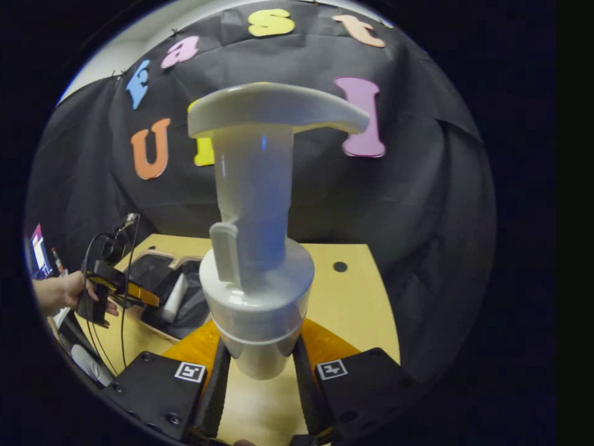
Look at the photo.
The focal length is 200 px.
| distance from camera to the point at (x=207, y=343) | 9 centimetres |
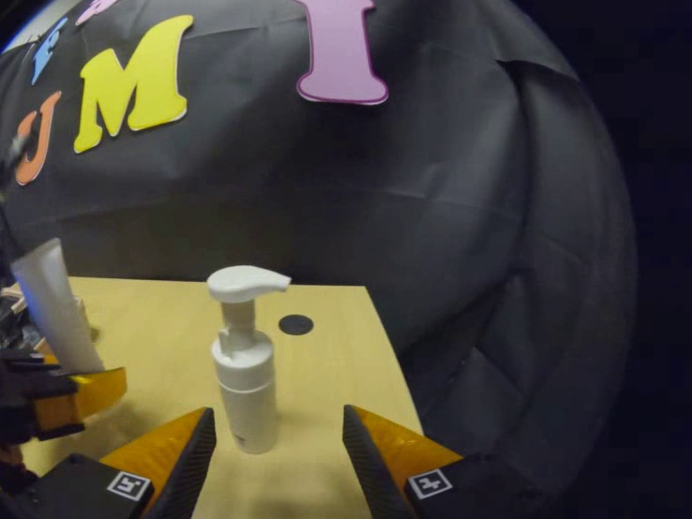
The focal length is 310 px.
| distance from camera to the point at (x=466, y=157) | 62 centimetres |
